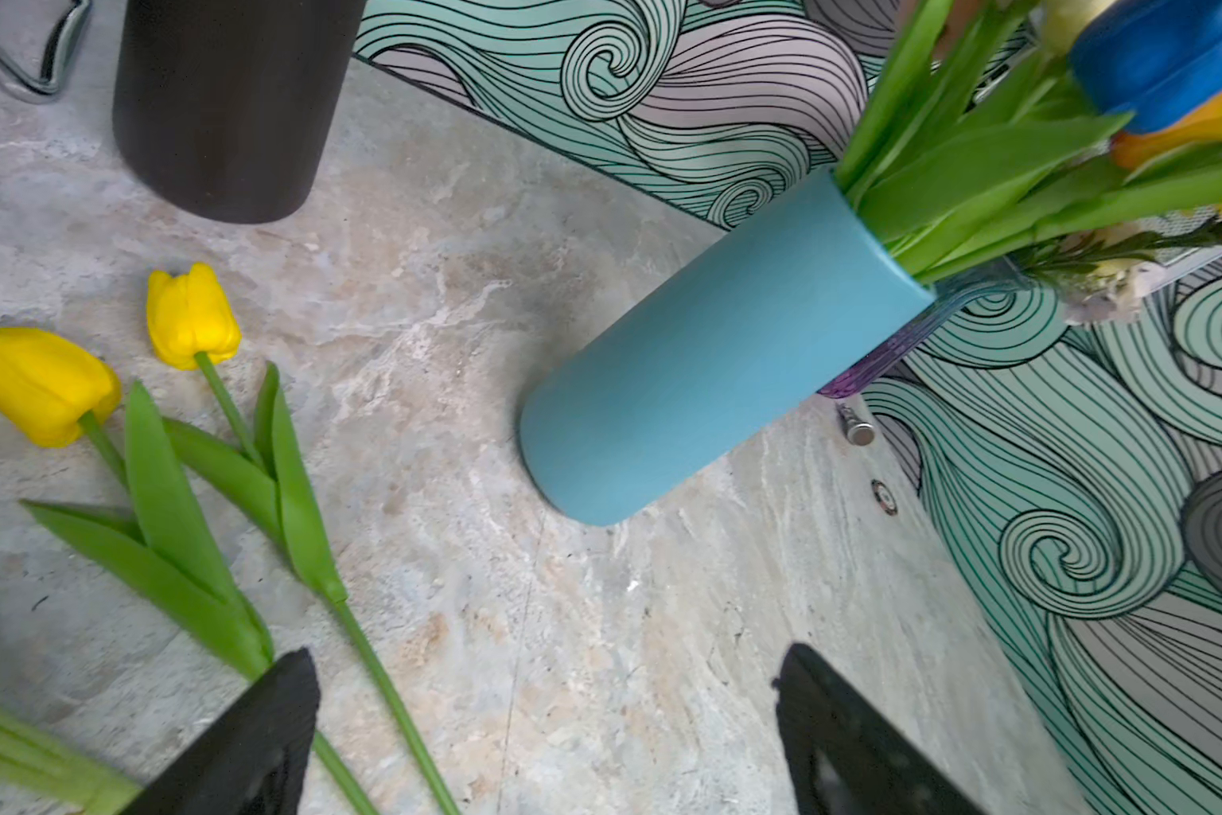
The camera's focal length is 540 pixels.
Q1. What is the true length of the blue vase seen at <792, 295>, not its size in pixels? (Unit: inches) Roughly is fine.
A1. About 8in.

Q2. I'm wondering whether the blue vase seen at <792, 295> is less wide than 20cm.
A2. Yes.

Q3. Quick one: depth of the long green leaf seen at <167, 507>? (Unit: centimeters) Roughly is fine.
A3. That's 20cm.

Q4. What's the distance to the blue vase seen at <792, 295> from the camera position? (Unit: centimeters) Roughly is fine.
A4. Estimated at 23cm.

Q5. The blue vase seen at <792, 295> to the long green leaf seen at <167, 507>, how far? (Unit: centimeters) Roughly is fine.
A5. Roughly 26cm in a straight line.

